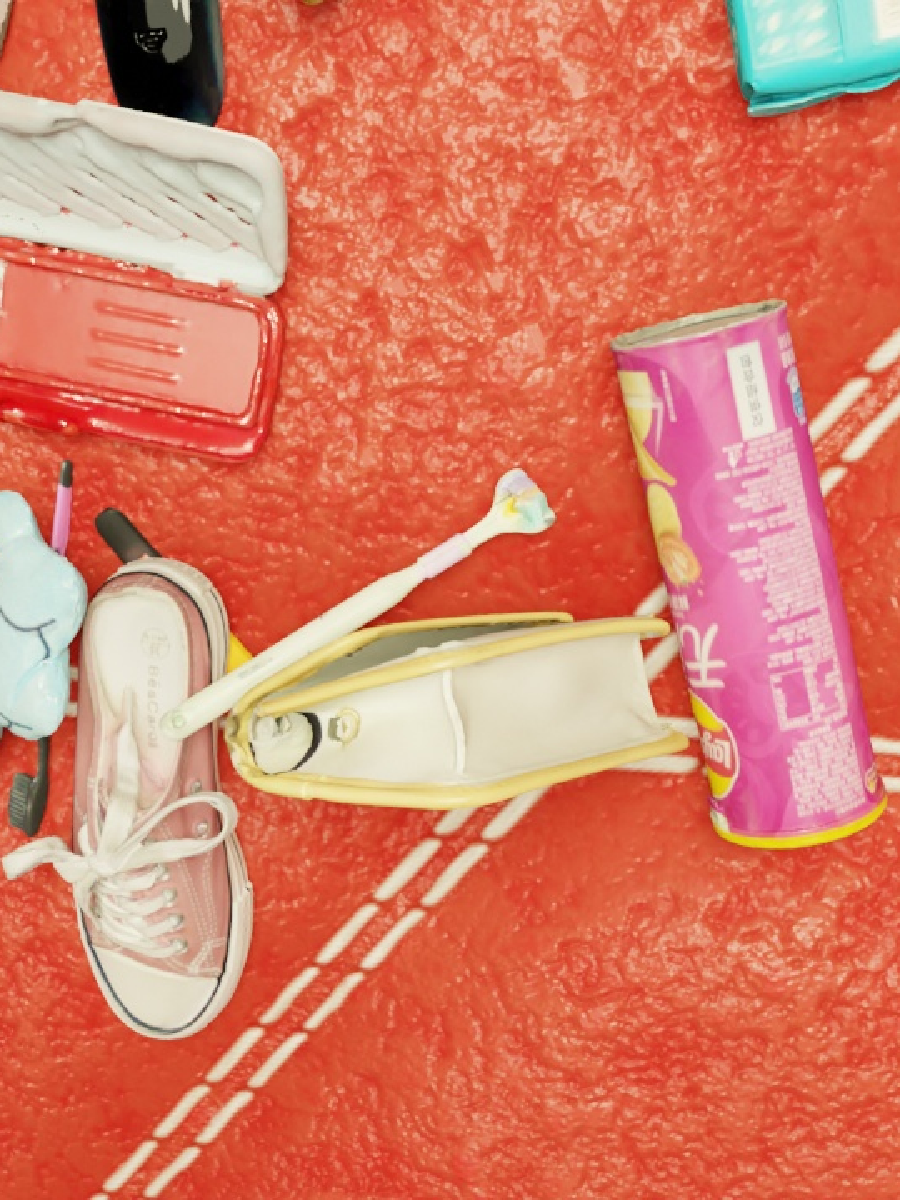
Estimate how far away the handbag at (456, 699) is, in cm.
61.3
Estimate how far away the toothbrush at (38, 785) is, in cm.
72.0
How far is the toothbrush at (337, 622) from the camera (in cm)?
63.7
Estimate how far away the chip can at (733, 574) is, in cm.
61.7
